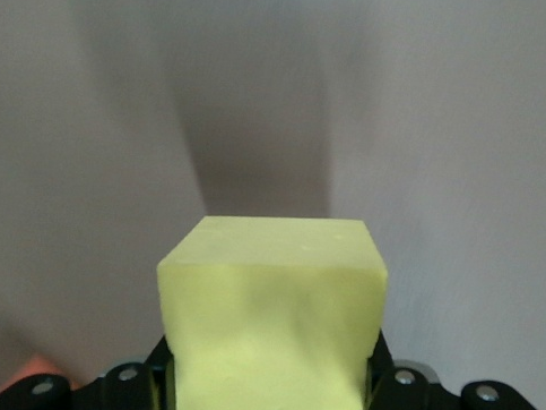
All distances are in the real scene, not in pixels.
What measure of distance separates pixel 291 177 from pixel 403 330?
11.2 centimetres

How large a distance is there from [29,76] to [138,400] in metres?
0.199

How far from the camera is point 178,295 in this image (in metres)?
0.123

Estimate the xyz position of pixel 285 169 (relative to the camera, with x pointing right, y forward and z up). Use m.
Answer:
(0.007, 0.235, 0.019)

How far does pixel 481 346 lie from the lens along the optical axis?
0.252 meters

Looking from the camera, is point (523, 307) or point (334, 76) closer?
point (334, 76)

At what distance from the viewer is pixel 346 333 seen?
122 mm

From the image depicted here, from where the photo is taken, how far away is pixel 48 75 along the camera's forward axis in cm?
23.6

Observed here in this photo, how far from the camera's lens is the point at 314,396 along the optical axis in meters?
0.126

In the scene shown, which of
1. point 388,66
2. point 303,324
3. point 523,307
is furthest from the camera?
point 523,307

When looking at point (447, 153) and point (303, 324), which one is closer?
point (303, 324)

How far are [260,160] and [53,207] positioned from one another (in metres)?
0.123

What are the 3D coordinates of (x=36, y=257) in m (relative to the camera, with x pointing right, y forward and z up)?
(-0.139, 0.270, -0.031)

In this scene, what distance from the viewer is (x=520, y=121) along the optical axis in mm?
211

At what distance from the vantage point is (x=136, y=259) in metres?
0.262

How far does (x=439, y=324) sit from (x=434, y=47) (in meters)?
0.155

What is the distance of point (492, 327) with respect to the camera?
0.812ft
